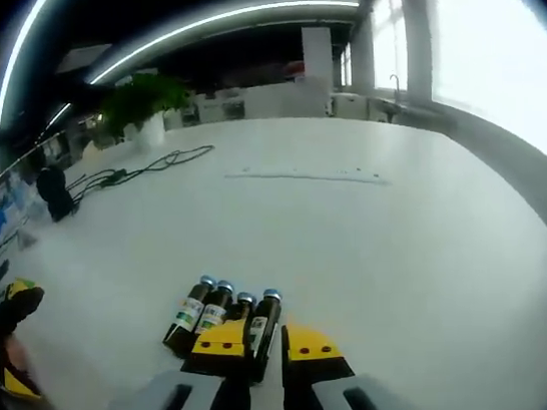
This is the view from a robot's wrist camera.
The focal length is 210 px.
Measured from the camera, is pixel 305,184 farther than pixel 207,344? Yes
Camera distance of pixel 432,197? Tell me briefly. Close to 26.6 cm.
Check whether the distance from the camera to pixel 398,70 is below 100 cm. No
